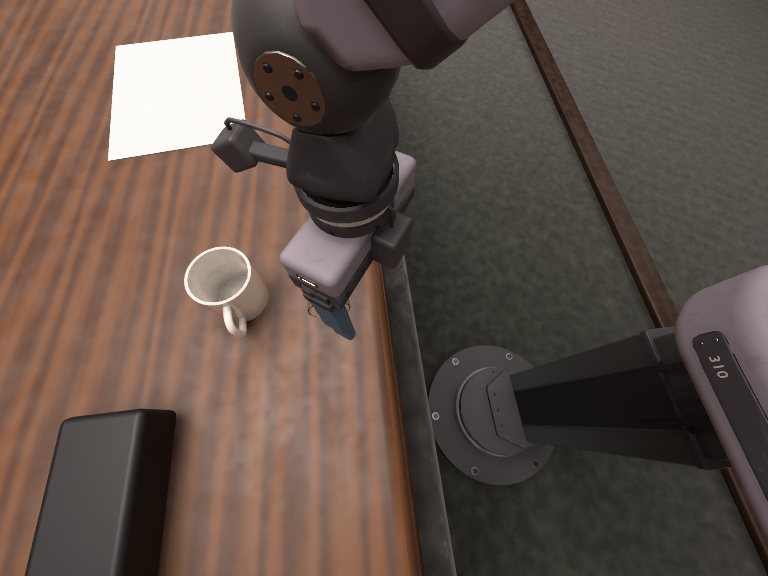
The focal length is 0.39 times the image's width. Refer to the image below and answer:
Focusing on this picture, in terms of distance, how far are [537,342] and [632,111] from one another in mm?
1596

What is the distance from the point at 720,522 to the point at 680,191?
1468mm

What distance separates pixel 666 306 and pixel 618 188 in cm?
65.7

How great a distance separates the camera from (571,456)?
3.828 feet

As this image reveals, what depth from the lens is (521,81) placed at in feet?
6.353

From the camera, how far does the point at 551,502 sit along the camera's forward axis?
1.110 meters

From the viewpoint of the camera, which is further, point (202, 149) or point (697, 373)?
point (202, 149)

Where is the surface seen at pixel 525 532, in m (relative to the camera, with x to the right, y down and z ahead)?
(0.475, 0.822, 1.074)

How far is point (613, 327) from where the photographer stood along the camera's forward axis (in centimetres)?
136.0

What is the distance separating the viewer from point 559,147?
5.716ft

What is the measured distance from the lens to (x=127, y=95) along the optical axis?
2.289 feet

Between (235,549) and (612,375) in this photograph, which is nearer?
(235,549)

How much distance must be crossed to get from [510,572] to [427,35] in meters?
1.422

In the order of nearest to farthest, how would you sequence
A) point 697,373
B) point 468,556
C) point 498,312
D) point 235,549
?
point 697,373 → point 235,549 → point 468,556 → point 498,312

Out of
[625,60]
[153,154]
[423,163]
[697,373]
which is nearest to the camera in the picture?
[697,373]

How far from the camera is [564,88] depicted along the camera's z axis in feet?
6.121

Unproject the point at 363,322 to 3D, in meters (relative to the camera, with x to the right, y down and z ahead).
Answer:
(-0.034, 0.057, 0.526)

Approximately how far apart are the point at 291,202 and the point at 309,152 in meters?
0.482

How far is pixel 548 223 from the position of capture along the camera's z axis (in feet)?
5.088

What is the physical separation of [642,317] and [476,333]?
73.7 centimetres

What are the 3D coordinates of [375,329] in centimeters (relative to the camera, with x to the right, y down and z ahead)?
(-1.4, 6.8, 52.4)

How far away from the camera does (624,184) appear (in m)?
1.659
